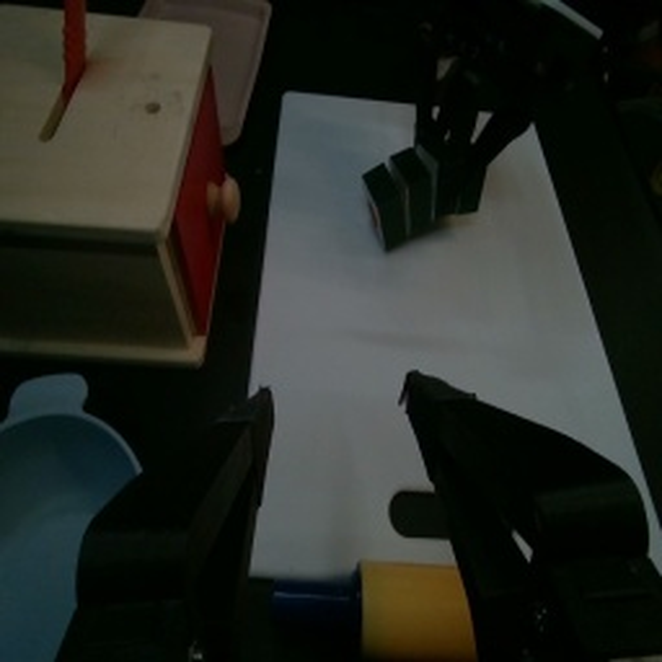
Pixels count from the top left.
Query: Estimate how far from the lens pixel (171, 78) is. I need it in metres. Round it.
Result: Approx. 0.24m
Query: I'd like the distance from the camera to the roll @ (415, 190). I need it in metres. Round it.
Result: Approx. 0.30m
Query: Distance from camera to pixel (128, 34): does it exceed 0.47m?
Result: No
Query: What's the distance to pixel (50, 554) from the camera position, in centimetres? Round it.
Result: Approx. 22cm
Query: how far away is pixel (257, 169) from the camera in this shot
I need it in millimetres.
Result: Approx. 361mm
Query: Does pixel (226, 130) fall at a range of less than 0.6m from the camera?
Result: Yes
